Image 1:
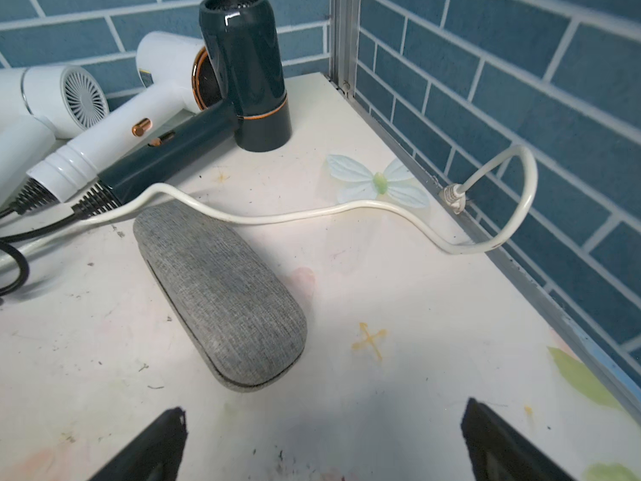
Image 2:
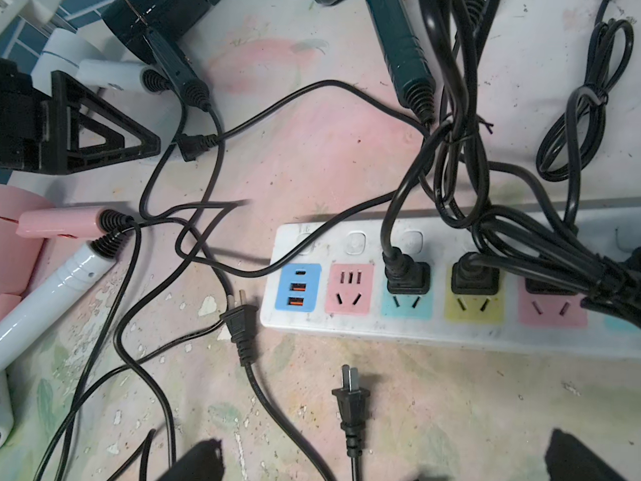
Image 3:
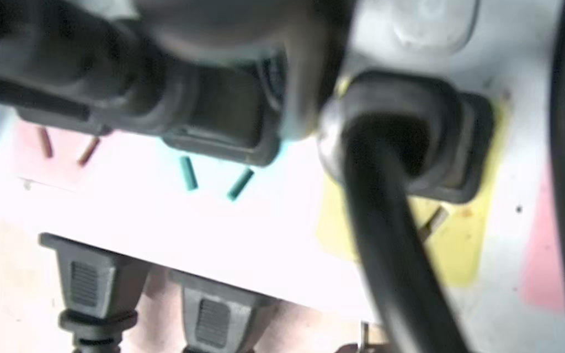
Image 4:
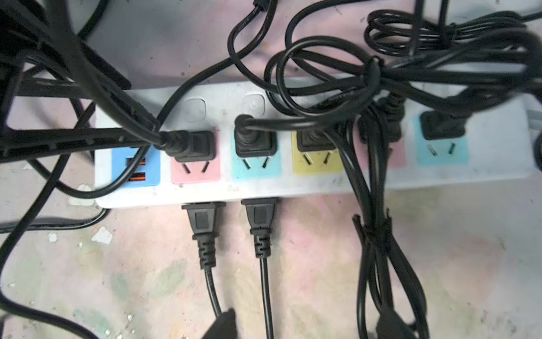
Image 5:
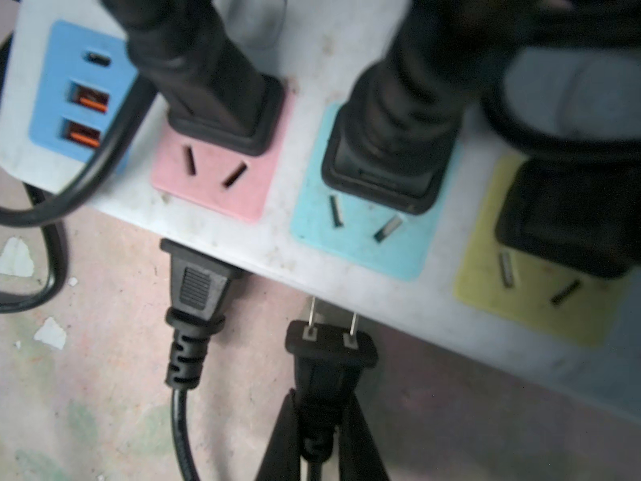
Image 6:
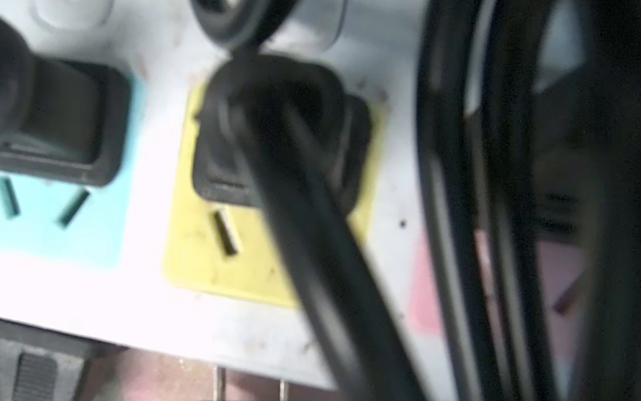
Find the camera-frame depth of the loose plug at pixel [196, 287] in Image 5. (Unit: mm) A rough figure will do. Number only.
85
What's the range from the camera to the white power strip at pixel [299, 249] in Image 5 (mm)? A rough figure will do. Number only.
70
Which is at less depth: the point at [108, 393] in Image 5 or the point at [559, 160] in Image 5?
point at [559, 160] in Image 5
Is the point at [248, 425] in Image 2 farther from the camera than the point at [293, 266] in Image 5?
Yep
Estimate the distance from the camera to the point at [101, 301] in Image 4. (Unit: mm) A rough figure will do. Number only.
214
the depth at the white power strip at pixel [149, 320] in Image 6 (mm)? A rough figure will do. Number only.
81
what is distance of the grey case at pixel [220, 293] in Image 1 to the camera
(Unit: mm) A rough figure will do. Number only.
174
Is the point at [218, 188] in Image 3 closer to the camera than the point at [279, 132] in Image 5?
Nope
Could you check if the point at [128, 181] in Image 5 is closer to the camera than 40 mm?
Nope
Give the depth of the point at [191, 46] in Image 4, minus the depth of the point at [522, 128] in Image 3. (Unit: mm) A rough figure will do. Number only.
166
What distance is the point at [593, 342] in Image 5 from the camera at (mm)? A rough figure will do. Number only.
65
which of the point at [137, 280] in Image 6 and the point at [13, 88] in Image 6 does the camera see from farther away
point at [137, 280] in Image 6
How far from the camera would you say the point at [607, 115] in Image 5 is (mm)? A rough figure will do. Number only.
63
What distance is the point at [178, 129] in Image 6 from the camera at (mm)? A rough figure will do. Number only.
83
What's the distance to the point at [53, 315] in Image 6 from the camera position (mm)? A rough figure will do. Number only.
79
